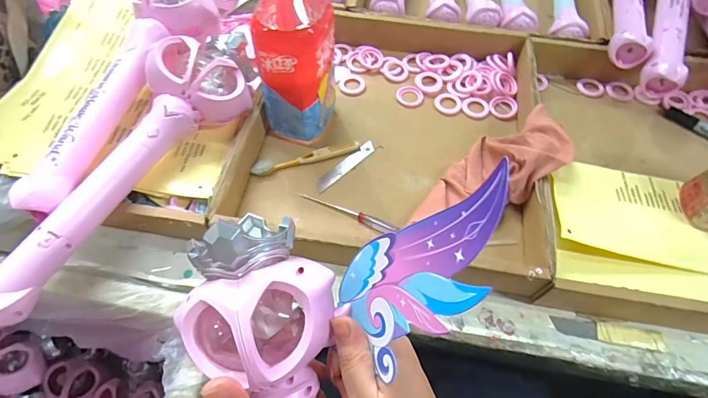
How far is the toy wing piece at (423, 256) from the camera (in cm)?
22.0
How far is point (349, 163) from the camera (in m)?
0.510
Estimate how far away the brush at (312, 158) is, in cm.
51.1
